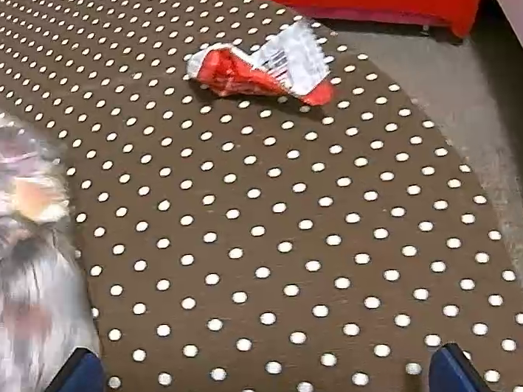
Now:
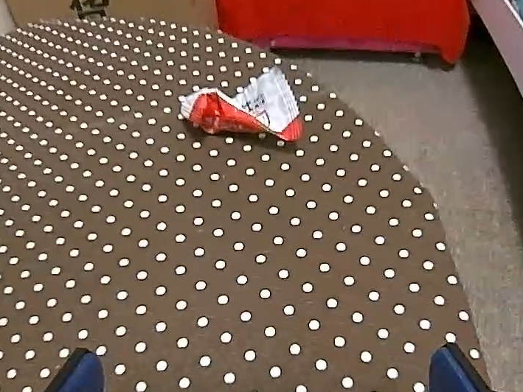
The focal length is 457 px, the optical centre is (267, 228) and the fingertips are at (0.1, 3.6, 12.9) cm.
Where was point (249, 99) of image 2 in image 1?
[268, 57]
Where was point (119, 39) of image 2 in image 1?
out of view
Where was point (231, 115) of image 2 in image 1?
[246, 74]
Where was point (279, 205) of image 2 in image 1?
[304, 179]
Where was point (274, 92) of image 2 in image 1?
[297, 49]
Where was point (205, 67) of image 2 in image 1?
[215, 23]
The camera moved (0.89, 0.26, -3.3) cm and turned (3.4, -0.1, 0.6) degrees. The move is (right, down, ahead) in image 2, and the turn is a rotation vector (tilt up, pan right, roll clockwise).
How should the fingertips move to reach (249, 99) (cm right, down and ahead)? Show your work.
Same point in image 1: (268, 57)
Lens distortion: small
Without the rotation = (268, 57) rotated by (-3.4, 0.1, -0.6) degrees = (267, 87)
Parallax in x = 267 - 249 = 18 px
Pixels from centre = 267 - 267 = 0 px
Depth = (focal length * move right - pixels from centre * move ahead) / parallax = (457 * 0.89 - 0 * (-3.3)) / 18 = (406.73 - 0) / 18 = 406.73 / 18 = 22.6 cm
Right of the camera ≈ -0.9 cm
Down from the camera ≈ -6.6 cm
Offset = (right, down, depth) - fingertips = (-0.9, -6.6, 22.6) - (0.1, 3.6, 12.9) = (-1.0, -10.2, 9.7) cm
Between the fingers? no
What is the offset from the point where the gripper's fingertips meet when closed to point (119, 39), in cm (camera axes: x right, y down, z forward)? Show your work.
Same point in image 1: out of view, so can't triangulate
Estimated depth ≈ 30.2 cm
Right of the camera ≈ -10.8 cm
Down from the camera ≈ -13.9 cm
Offset = (right, down, depth) - fingertips = (-10.8, -13.9, 30.2) - (0.1, 3.6, 12.9) = (-10.9, -17.5, 17.3) cm
Between the fingers? no
